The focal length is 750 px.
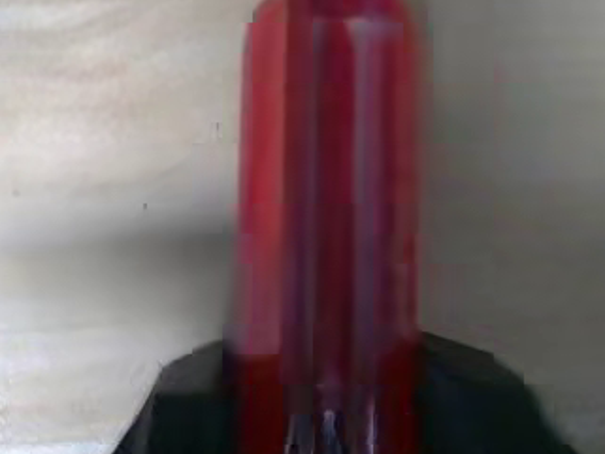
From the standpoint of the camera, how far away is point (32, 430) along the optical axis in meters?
0.10

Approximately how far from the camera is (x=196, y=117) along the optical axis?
0.11m

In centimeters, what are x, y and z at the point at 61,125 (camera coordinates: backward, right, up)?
(-11.2, -3.7, 1.5)

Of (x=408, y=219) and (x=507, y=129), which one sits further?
(x=507, y=129)

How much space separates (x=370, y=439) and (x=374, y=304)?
16 millimetres

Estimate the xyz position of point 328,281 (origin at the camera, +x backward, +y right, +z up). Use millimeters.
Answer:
(-87, 3, -7)

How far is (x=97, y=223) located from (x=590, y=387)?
0.250ft

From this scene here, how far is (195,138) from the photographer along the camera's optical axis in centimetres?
11.1

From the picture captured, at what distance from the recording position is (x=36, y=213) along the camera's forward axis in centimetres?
10.9

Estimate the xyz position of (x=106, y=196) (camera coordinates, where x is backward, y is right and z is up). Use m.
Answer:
(-0.110, -0.030, 0.004)

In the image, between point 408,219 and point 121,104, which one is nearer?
point 408,219

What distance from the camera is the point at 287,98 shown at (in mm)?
90

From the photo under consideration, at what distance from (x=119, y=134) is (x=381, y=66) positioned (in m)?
0.04

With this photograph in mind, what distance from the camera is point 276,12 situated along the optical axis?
9.2 centimetres

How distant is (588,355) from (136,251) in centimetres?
6.8

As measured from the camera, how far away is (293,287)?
3.45 inches

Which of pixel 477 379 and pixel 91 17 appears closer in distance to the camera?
pixel 477 379

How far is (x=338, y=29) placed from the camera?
0.294ft

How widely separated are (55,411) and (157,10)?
63 mm

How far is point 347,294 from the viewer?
0.09 meters

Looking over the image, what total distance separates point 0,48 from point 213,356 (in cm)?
6.1
